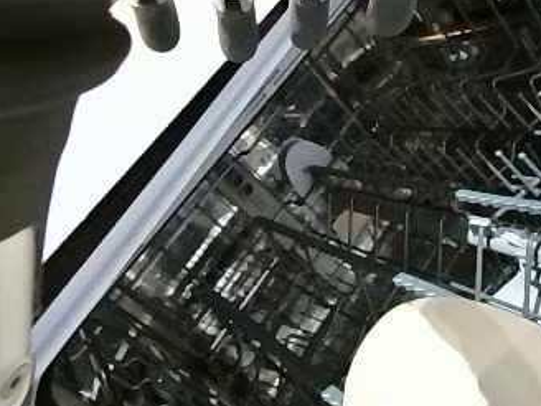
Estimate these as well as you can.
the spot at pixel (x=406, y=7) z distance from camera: 0.17 metres
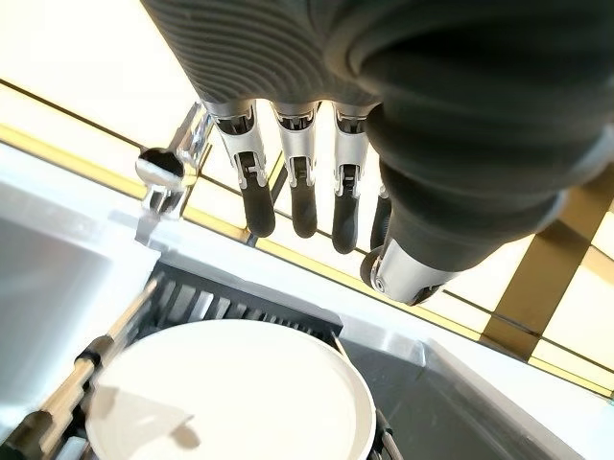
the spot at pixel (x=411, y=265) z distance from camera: 0.09 metres
